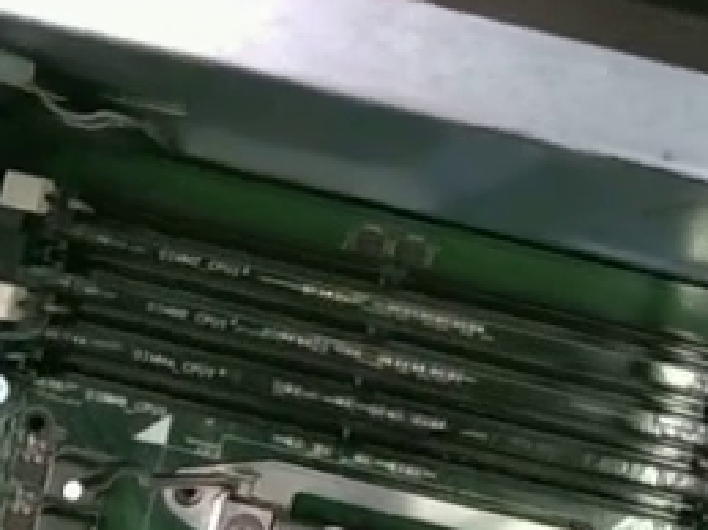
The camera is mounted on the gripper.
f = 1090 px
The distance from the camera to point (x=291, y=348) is 0.21 metres.
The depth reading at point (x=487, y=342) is 0.21 metres.
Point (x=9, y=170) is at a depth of 0.19 metres.
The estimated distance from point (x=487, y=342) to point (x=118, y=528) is 0.08 metres.
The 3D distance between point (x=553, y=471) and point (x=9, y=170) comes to 0.12 metres.
